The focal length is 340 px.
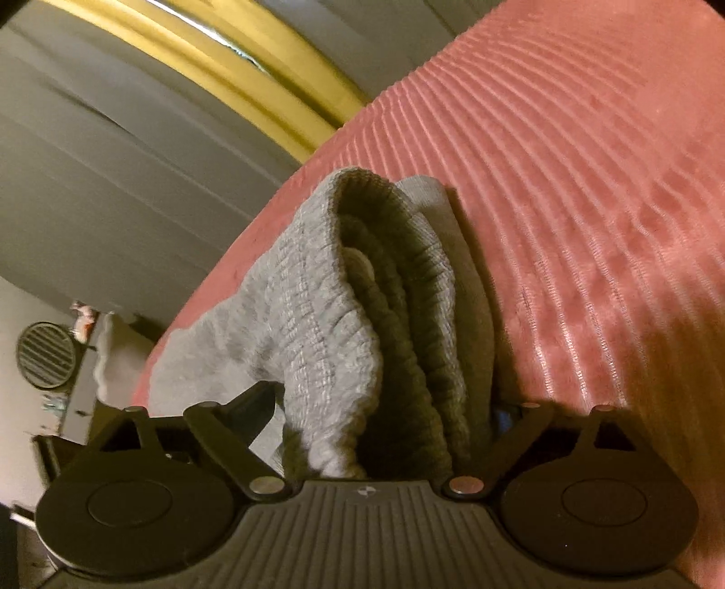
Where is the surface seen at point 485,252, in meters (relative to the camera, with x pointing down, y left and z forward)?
(-0.032, -0.067, 0.182)

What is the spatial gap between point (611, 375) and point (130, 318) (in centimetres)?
207.2

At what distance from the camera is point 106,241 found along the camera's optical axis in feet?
3.903

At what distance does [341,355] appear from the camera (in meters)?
0.095

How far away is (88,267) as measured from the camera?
1.269 m

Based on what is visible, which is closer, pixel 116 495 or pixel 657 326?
pixel 116 495

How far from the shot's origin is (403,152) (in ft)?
0.972

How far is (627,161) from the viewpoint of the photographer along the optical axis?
13.3cm

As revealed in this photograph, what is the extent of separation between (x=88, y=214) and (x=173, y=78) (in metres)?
0.749

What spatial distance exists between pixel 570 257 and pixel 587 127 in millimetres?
101

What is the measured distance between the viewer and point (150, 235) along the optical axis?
3.964 feet

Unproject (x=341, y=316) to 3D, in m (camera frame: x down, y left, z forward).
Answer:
(0.002, 0.008, 0.098)

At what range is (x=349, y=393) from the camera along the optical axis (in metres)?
0.089

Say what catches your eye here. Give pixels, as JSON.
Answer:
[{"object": "round vent", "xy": [45, 360]}]

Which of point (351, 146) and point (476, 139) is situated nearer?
point (476, 139)

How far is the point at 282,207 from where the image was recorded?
47.4cm

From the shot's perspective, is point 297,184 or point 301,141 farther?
point 301,141

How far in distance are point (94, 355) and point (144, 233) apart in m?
0.872
